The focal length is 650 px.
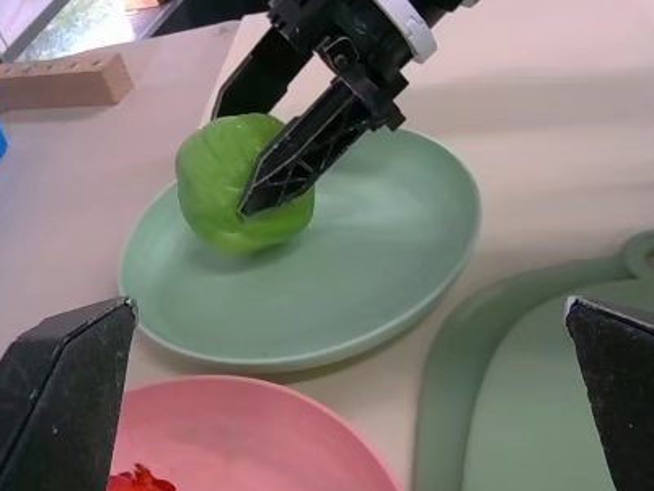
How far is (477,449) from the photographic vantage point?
0.780 ft

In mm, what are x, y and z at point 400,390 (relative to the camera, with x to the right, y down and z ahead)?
(31, 61, 268)

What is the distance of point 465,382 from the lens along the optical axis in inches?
10.31

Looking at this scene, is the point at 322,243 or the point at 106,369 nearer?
the point at 106,369

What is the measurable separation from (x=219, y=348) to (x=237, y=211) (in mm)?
71

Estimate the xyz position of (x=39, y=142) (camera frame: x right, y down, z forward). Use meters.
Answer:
(-0.243, -0.087, 0.540)

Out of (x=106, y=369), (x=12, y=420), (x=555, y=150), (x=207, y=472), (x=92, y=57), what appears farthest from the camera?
(x=92, y=57)

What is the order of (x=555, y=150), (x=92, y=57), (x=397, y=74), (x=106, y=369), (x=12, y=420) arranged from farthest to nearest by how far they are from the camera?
1. (x=92, y=57)
2. (x=555, y=150)
3. (x=397, y=74)
4. (x=106, y=369)
5. (x=12, y=420)

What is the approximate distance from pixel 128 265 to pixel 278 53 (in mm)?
136

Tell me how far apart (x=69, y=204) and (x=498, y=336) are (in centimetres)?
31.9

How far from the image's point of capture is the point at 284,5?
309 mm

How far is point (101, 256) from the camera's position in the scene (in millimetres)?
391

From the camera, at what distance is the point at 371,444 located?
0.764 ft

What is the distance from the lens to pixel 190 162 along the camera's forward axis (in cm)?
32.8

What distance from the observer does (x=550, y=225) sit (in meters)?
0.325

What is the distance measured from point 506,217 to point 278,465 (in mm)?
176

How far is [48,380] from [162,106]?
49.9cm

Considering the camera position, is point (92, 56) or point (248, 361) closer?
point (248, 361)

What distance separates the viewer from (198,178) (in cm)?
32.5

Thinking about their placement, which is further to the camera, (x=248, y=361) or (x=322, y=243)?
(x=322, y=243)

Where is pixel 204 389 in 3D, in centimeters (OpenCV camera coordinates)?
(-5.3, 6.2, 27.2)

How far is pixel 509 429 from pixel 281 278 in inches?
5.59

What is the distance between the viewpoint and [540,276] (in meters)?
0.299
